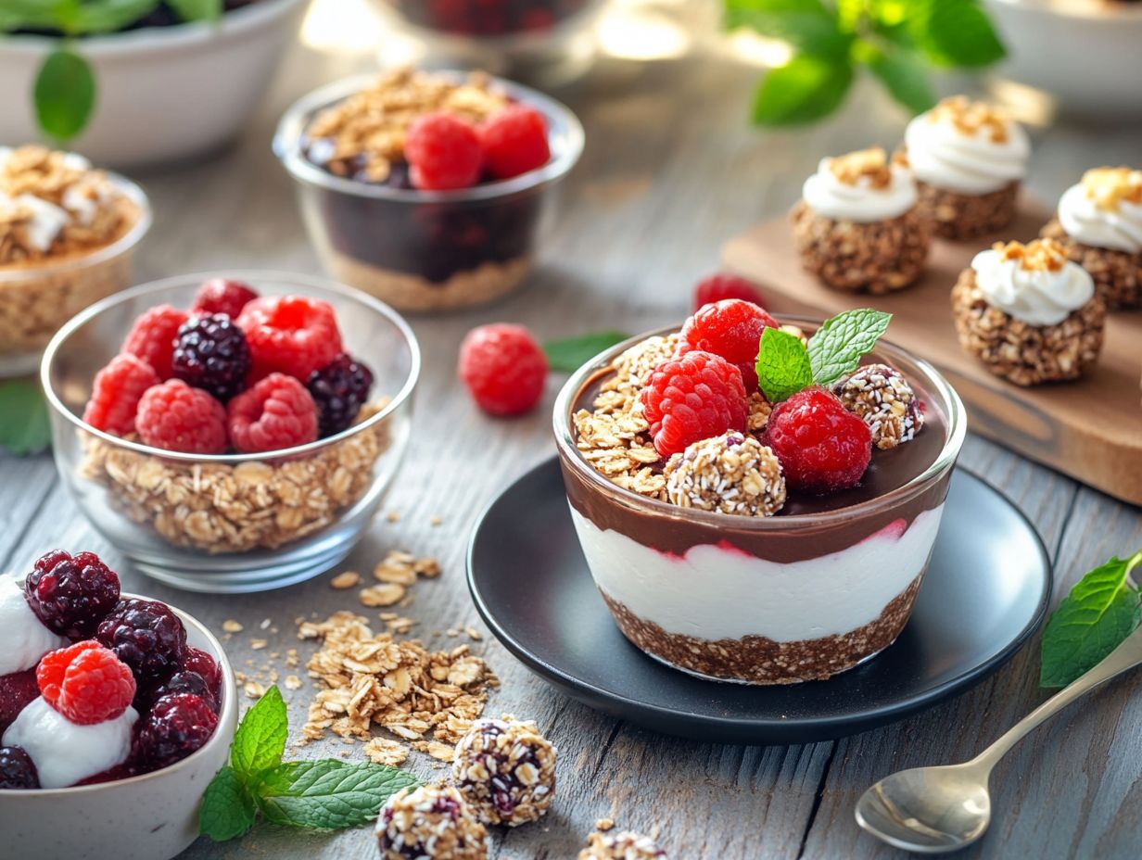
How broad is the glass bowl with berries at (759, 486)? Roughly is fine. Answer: Close to 102 mm.
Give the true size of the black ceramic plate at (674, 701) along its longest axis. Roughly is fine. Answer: Probably 153 mm.
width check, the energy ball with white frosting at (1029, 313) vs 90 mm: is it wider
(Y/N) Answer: N
